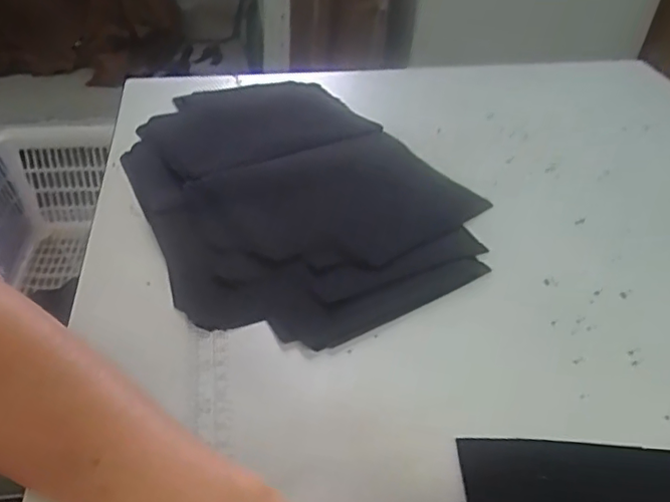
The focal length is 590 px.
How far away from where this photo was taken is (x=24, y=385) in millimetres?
218

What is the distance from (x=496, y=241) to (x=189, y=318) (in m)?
0.20

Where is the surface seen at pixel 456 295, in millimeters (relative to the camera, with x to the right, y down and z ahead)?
(70, 26, 352)

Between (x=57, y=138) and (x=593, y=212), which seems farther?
(x=57, y=138)

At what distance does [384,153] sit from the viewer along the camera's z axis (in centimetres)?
46.7

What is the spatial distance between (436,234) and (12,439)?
276 mm

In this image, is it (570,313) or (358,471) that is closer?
(358,471)

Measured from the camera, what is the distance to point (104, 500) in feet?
0.66

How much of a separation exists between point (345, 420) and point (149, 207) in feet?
0.70

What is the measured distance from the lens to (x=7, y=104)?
1880mm

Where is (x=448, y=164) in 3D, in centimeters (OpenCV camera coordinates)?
(9.6, -7.3, 52.3)

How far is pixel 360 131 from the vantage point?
0.50 meters

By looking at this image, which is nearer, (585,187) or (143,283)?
(143,283)

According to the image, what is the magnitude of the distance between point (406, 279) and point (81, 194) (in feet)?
1.87

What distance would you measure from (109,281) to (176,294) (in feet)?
0.14

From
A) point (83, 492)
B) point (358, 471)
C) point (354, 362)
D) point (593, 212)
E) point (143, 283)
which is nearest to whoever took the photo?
point (83, 492)

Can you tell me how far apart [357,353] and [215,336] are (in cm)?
7.6

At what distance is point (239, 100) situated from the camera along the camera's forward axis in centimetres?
55.8

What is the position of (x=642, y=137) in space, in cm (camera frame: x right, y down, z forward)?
(27.0, -10.0, 55.9)

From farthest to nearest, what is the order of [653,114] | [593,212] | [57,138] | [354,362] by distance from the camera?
[57,138]
[653,114]
[593,212]
[354,362]

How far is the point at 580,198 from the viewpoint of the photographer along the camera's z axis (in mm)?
447

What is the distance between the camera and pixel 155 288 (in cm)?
34.1

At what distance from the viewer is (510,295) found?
35.5cm
